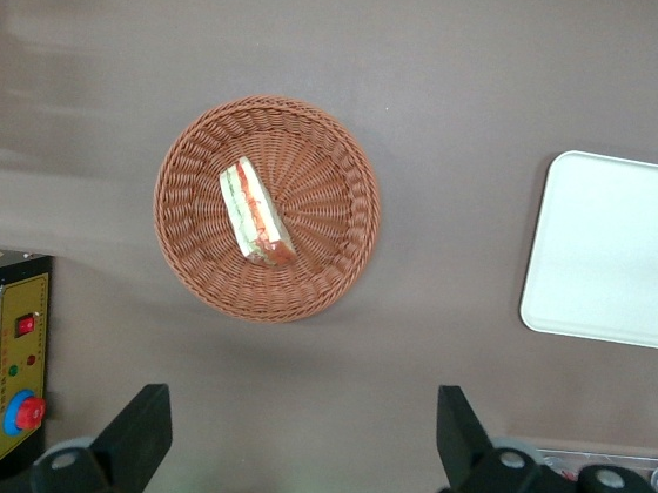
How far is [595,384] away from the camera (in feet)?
2.24

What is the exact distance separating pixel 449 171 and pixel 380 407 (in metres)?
0.37

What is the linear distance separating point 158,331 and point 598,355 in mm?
662

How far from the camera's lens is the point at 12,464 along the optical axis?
626 mm

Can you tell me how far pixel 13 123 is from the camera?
2.086 feet

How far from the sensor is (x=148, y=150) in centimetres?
64.1

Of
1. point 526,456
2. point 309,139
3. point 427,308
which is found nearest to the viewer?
point 526,456

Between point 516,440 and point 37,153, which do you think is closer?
point 37,153

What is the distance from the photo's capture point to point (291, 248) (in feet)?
1.93

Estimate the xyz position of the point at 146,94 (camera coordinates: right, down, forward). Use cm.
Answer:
(-25.1, -20.9, 63.1)

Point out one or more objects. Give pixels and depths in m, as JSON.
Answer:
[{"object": "red button", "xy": [26, 325], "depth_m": 0.609}, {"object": "round reddish-brown basket", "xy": [326, 277], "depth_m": 0.634}, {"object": "sandwich", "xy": [257, 210], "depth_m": 0.550}, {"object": "cream tray", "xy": [628, 254], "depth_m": 0.656}]

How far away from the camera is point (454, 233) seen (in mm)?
655

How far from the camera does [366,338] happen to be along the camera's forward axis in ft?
2.21

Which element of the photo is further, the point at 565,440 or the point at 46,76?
the point at 565,440

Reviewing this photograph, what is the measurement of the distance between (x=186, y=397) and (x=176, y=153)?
0.36 meters

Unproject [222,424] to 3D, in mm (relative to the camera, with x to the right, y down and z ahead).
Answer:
(-160, 269, 692)

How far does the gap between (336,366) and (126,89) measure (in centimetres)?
49.2

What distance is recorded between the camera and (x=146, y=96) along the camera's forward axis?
631mm
